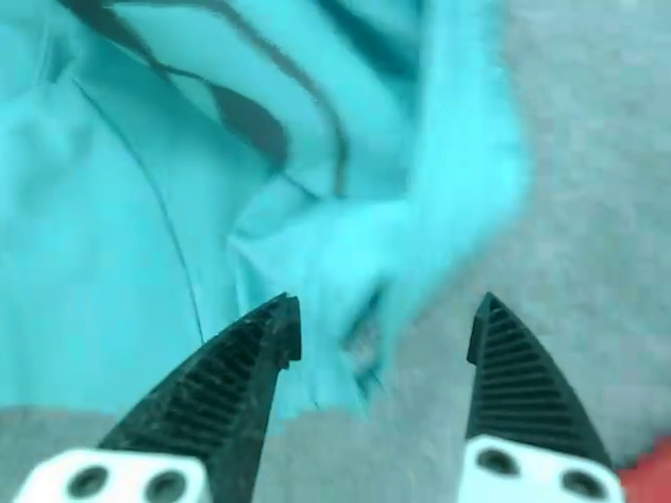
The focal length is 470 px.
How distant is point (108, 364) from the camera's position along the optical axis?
0.649 ft

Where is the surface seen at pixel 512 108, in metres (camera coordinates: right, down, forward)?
(0.061, -0.046, 0.161)

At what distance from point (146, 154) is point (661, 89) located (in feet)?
0.594

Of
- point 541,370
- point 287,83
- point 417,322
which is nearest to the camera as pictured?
point 541,370

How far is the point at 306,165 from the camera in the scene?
6.65 inches

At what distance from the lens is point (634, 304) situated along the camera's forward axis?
7.15 inches

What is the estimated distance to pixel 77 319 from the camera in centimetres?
19.5

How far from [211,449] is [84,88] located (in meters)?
0.148

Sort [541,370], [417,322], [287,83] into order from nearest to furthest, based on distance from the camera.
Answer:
1. [541,370]
2. [287,83]
3. [417,322]

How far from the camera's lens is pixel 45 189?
0.178 m

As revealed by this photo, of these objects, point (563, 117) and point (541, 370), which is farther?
point (563, 117)

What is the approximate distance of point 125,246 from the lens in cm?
18.1

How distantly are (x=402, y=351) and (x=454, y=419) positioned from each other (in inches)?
1.50

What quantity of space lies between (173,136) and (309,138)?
0.171 ft

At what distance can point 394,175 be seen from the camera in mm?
169

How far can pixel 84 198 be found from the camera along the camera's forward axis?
0.178m

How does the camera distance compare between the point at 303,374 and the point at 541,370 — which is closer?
the point at 541,370

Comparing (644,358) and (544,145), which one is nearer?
(544,145)

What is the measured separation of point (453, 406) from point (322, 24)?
150 millimetres

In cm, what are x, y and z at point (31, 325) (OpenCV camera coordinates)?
(-12.2, 3.2, 19.6)

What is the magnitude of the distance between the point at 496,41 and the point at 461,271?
79mm

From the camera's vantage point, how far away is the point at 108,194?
0.582ft

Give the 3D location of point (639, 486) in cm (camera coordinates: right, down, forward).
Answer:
(12.6, 9.8, 19.3)
